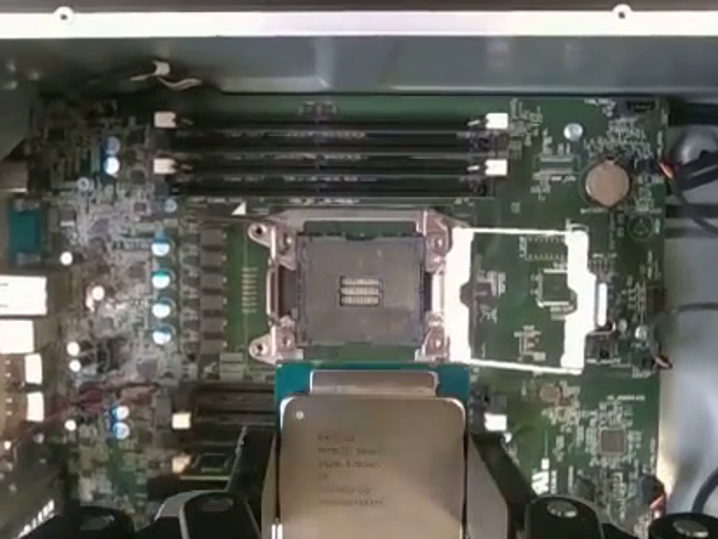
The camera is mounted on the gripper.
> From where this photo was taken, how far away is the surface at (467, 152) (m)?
0.319
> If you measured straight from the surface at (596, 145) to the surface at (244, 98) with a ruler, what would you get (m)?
0.165
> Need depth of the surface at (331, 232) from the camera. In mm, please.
322
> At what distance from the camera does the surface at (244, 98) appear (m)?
0.315
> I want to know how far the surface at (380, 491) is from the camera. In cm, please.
16.1
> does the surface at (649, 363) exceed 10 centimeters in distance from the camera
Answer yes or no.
yes
